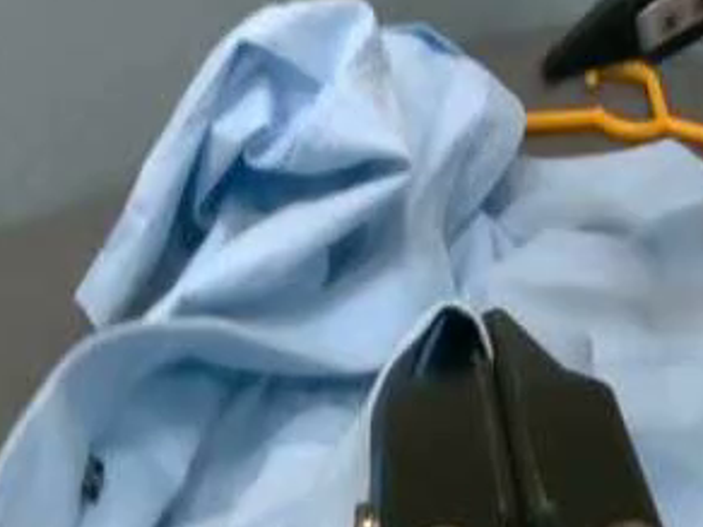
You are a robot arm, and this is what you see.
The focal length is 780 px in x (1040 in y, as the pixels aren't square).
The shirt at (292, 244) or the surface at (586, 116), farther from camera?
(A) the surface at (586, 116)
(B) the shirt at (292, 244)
A
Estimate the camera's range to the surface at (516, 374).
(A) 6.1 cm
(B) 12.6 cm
B
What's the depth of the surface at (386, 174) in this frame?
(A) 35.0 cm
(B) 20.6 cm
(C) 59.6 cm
A
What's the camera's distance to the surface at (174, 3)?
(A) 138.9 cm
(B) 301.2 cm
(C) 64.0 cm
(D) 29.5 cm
C
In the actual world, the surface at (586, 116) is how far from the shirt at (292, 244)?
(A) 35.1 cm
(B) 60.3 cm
A
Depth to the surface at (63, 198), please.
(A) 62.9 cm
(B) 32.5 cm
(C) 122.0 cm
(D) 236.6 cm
A
